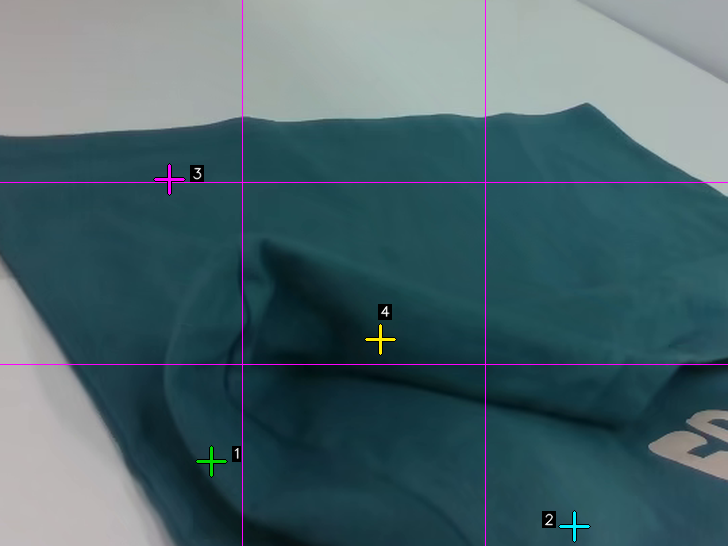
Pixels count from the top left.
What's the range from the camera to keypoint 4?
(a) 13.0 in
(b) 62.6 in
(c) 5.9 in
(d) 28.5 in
a
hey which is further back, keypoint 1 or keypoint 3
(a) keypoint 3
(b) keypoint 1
a
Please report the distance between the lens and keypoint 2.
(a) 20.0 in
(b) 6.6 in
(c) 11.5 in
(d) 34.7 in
c
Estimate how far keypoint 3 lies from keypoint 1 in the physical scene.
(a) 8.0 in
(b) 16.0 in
a
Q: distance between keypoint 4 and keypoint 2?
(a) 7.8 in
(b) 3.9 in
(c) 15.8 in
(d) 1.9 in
b
